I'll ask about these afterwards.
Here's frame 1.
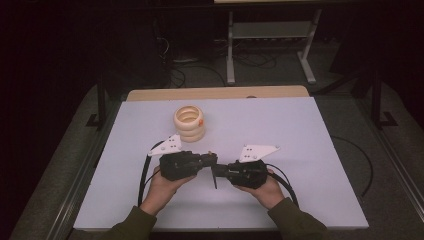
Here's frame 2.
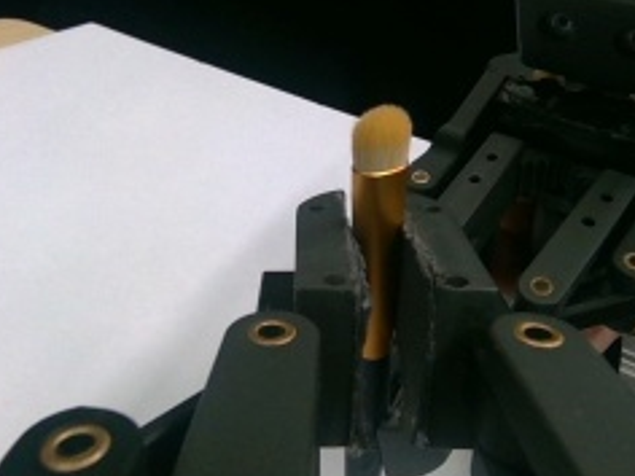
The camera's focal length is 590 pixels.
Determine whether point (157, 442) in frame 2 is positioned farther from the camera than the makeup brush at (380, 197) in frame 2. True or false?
false
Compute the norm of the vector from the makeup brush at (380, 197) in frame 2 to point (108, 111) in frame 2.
around 388 mm
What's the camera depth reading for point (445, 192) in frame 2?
around 158 mm
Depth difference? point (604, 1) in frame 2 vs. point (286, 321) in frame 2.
around 68 mm
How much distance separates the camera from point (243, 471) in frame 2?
around 51 mm
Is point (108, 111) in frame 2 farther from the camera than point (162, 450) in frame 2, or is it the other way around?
point (108, 111) in frame 2
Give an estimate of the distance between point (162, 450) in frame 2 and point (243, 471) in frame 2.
around 17 mm
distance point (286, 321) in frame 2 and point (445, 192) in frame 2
around 96 mm
